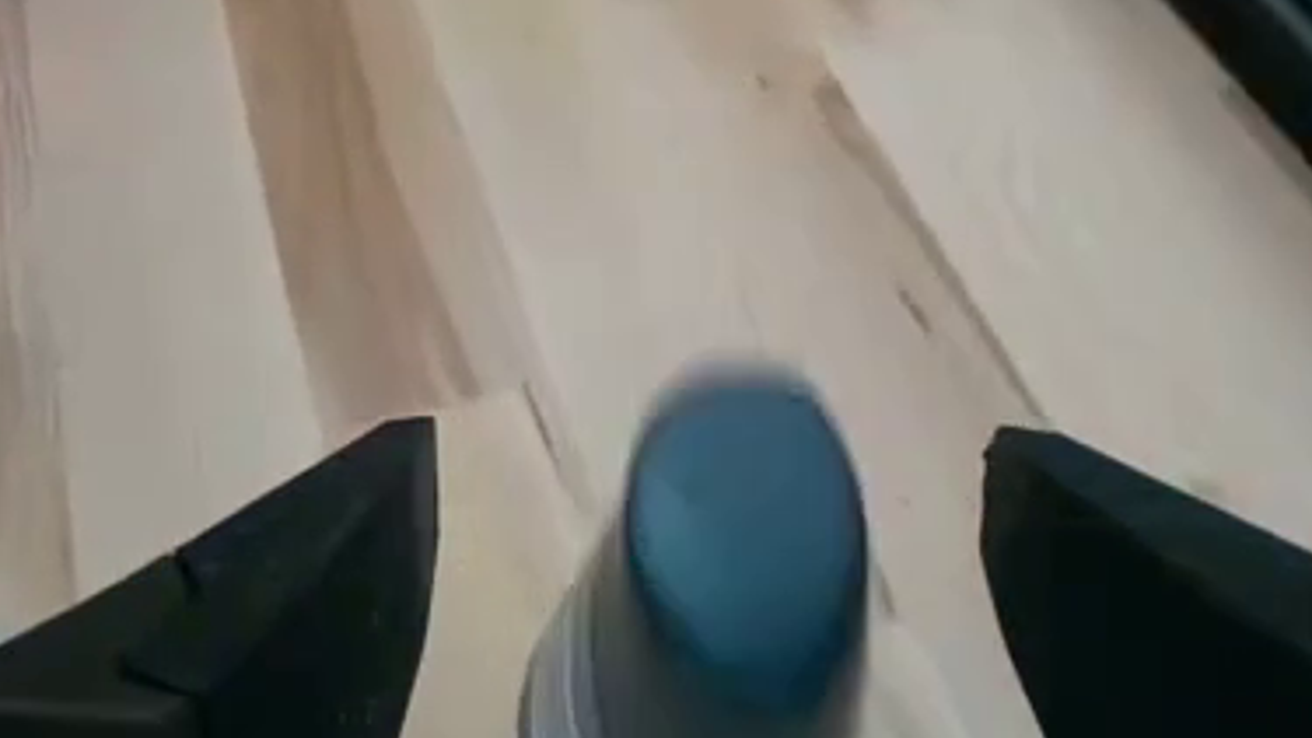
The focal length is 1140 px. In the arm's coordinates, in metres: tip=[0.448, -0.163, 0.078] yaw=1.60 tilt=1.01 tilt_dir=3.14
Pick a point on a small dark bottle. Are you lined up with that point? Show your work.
Small dark bottle: pixel (697, 613)
Where the gripper would land if lowered vertically: (712, 461)
Error right in the image ≈ -0.005 m
Error up in the image ≈ -0.022 m
Image right, in the arm's axes = (cos(yaw), sin(yaw)) = (cos(1.60), sin(1.60)) = (-0.029, 1.000)
Image up, in the arm's axes = (-sin(yaw), cos(yaw)) = (-1.000, -0.029)
Move = error right × image right + error up × image up = -0.005 × (-0.029, 1.000) + (-0.022) × (-1.000, -0.029) = (0.022, -0.004) m
New position = tip + move = (0.448, -0.163) + (0.022, -0.004) = (0.470, -0.167) m
Length of the move = √(0.022² + (-0.004)²) = 0.022 m
Lined up (within 0.02 m)? 0.022 ≥ 0.02, so no
